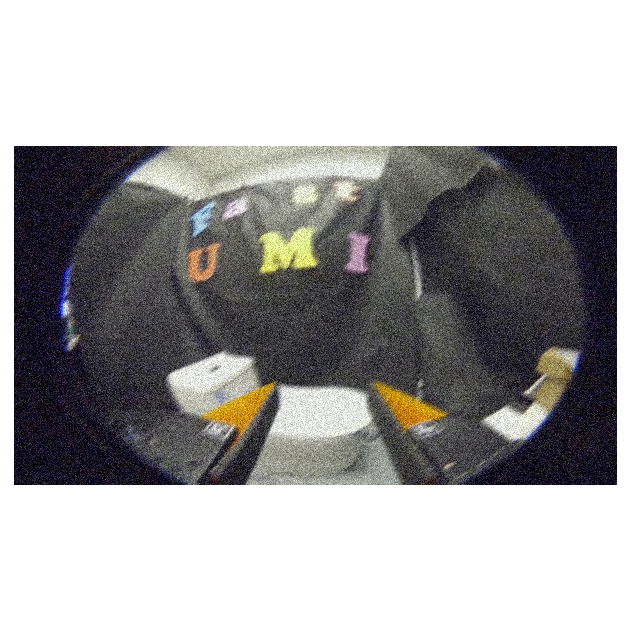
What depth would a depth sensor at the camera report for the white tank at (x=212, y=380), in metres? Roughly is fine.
Approx. 0.46 m.

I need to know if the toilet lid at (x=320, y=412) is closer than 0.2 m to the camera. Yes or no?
No.

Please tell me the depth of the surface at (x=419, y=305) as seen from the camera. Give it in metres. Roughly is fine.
Approx. 1.00 m.

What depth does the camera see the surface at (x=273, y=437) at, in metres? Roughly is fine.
Approx. 0.39 m.

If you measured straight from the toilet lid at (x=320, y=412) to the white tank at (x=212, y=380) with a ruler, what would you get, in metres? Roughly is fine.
Approx. 0.38 m.

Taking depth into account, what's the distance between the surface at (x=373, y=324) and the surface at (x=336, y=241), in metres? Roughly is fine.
Approx. 0.73 m.

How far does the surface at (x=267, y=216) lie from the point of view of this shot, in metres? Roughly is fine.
Approx. 1.16 m.

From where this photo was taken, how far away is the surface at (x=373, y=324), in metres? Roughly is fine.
Approx. 1.20 m.

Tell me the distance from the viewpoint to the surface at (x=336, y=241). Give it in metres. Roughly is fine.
Approx. 1.15 m.

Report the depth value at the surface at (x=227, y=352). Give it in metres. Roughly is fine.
Approx. 1.27 m.

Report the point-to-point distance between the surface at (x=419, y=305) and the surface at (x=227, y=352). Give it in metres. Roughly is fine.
Approx. 1.47 m.

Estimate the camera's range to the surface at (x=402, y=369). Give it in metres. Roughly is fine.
Approx. 1.10 m.

